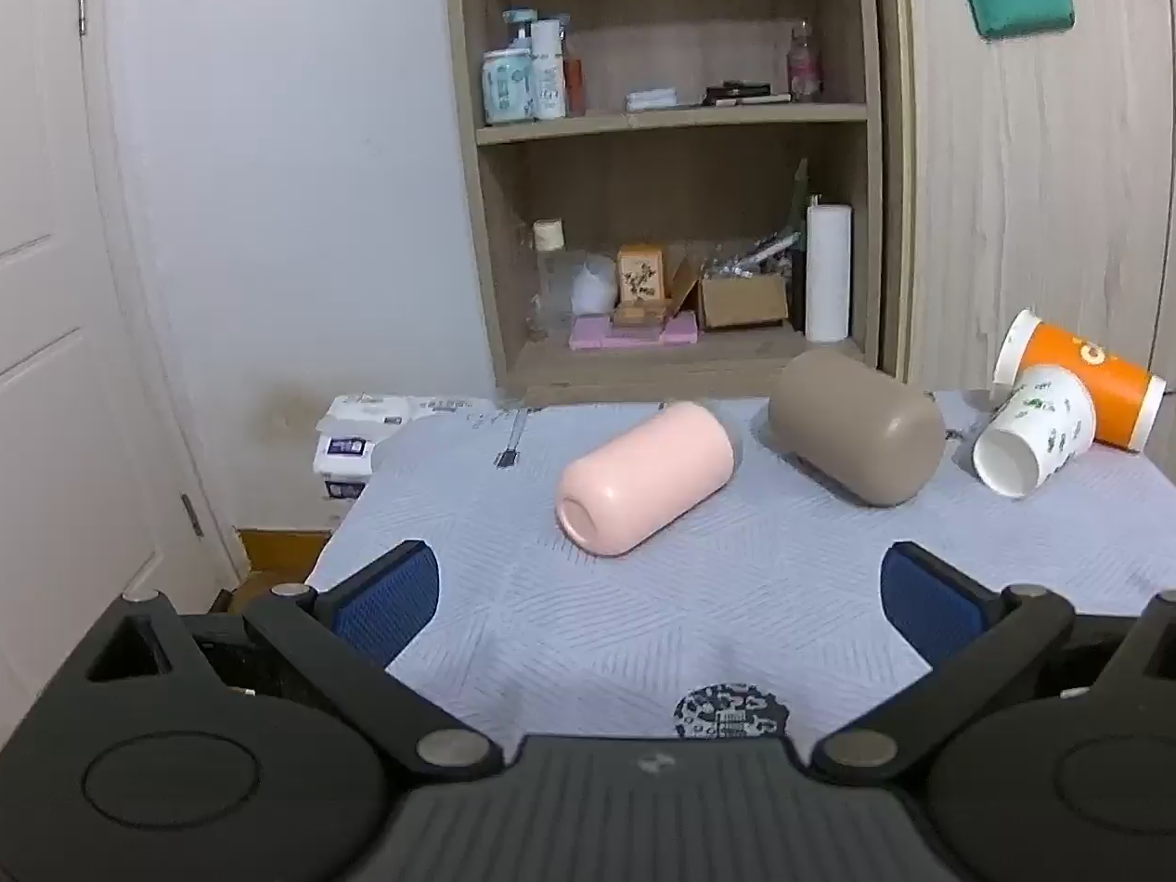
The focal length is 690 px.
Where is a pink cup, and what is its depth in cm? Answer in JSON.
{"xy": [620, 493], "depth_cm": 38.1}
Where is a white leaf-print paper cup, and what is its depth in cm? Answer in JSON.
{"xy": [1048, 421], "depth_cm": 40.1}
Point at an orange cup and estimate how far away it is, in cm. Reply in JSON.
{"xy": [1125, 393], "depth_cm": 43.2}
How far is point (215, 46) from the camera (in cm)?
100.7
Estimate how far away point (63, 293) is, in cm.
91.2
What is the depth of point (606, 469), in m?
0.385
